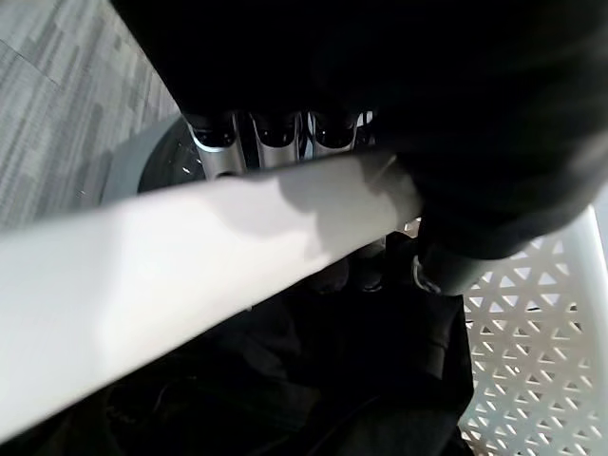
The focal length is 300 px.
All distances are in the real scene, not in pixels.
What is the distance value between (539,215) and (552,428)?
176 mm

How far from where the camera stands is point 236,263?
0.206ft

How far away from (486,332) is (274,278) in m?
0.164

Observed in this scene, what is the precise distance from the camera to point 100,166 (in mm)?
769

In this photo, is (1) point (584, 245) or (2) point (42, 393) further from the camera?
(1) point (584, 245)

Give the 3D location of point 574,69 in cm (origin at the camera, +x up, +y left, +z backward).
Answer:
(2.5, -3.7, -4.1)

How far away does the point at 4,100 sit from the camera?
0.641 m

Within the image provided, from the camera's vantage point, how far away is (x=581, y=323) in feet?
0.480

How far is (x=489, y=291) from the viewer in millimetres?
174

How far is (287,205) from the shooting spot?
0.068 metres

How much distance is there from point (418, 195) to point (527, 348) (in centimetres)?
13.8

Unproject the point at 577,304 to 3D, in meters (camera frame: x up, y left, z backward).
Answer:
(-0.029, -0.130, -0.145)

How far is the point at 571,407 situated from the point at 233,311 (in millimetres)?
196

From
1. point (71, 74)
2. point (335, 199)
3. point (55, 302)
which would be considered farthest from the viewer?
point (71, 74)

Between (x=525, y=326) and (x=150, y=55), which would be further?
(x=525, y=326)

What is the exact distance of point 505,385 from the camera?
17.9 centimetres

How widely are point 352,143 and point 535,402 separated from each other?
0.185 metres

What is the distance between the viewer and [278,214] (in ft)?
0.219

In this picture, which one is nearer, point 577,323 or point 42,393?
point 42,393

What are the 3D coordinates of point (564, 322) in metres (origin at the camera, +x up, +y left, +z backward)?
(-0.039, -0.129, -0.151)

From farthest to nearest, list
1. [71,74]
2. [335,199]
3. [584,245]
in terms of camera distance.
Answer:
[71,74]
[584,245]
[335,199]

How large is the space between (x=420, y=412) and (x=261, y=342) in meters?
0.082

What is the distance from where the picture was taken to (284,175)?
2.69 inches
